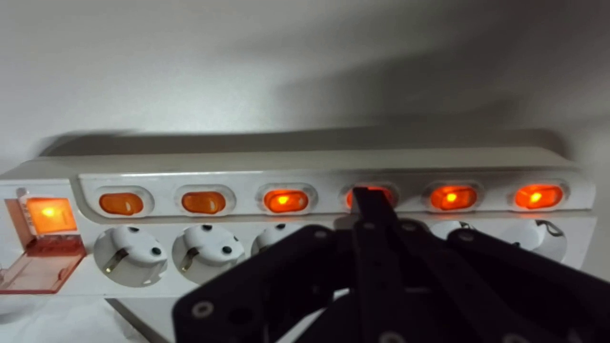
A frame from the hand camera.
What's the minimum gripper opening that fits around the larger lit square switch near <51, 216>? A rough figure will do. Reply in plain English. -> About 23 mm, judging by the image.
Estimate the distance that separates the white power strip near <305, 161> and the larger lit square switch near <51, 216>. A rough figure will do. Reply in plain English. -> Roughly 136 mm.
